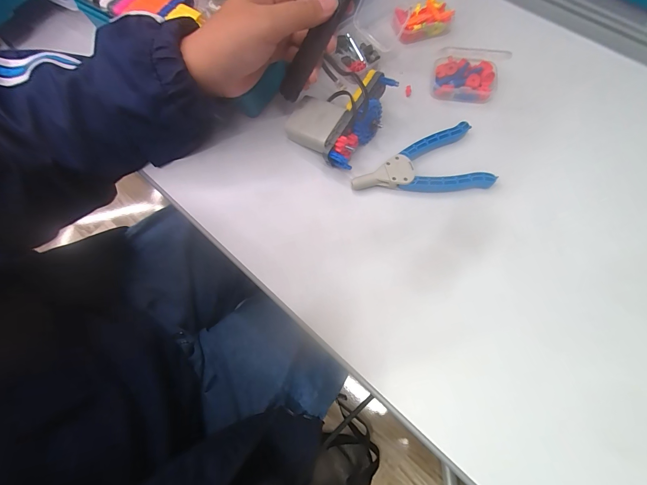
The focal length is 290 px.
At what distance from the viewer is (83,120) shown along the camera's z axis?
0.820 ft

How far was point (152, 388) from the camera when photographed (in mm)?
286

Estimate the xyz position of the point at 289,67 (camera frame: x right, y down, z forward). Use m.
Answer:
(-0.032, -0.163, 0.266)

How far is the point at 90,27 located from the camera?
369mm

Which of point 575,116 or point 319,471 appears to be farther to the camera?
point 319,471

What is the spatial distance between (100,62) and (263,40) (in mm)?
140

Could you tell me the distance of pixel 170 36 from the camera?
219 mm

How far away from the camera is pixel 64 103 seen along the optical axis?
244 millimetres

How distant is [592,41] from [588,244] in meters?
0.253

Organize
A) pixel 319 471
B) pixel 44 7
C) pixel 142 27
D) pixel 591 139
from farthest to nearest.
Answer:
pixel 319 471, pixel 44 7, pixel 591 139, pixel 142 27

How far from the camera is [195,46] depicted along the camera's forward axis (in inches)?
8.66

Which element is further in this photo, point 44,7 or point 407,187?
point 44,7

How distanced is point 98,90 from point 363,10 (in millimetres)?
290

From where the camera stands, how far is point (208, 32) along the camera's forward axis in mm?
215

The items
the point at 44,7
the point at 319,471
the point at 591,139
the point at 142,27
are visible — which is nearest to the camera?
the point at 142,27

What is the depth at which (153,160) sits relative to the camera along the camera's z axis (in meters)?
0.290

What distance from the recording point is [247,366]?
371mm

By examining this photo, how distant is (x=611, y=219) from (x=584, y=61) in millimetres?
191

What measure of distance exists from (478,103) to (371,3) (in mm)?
170

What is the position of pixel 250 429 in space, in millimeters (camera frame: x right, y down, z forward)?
(-65, 168, 256)

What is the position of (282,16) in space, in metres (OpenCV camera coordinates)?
(-0.030, -0.164, 0.206)

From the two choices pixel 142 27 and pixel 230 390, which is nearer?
pixel 142 27

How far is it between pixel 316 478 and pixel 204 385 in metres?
0.546
